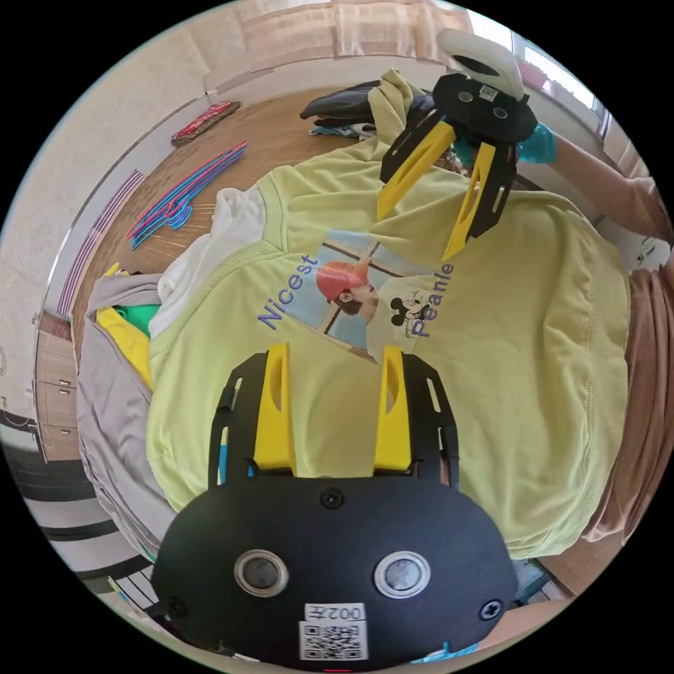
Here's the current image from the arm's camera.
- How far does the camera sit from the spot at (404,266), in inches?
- Roughly 8.3 inches.
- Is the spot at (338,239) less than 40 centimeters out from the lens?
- Yep
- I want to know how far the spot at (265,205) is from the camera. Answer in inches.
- Around 9.2 inches.
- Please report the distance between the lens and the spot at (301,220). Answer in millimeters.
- Depth: 223 millimeters.
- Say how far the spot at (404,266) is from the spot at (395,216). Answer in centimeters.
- approx 7.1 centimeters
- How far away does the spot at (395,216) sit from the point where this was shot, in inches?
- Around 8.4 inches.
